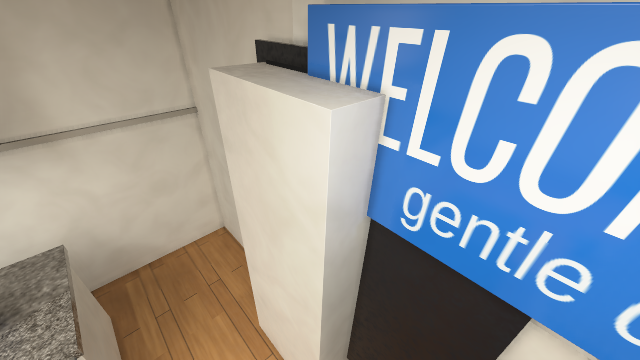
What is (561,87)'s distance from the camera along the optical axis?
0.542 m

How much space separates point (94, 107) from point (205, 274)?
1.903m

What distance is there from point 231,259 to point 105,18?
2.493m

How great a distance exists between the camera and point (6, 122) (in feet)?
5.874

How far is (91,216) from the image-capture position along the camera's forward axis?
237.6cm

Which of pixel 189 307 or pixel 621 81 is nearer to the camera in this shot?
pixel 621 81

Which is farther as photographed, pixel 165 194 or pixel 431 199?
pixel 165 194

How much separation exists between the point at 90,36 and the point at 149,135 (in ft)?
2.751

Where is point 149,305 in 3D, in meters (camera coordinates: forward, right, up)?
(2.541, -1.696, -1.248)

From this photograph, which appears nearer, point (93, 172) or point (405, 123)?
point (405, 123)

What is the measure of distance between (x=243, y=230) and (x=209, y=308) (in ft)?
4.560

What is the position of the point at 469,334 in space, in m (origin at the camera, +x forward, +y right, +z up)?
(1.007, 0.589, -0.609)

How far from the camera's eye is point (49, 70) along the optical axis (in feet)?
5.998

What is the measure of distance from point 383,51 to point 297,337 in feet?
5.608

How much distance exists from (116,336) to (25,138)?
1793mm

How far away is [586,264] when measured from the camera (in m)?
0.620

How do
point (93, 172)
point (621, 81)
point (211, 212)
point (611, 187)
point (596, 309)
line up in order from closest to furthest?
point (621, 81) < point (611, 187) < point (596, 309) < point (93, 172) < point (211, 212)

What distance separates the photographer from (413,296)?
1163 mm

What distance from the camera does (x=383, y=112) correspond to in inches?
34.77

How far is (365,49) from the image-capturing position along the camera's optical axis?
2.778ft

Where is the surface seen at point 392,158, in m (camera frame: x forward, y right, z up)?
(0.925, 0.262, 0.078)

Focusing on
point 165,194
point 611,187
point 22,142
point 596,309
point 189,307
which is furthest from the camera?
point 165,194

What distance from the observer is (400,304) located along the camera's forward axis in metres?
1.251
